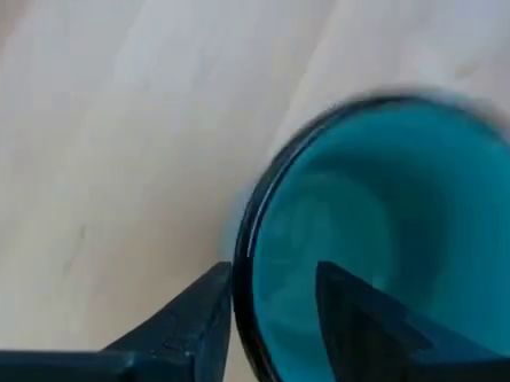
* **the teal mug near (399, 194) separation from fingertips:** 8.4 centimetres.
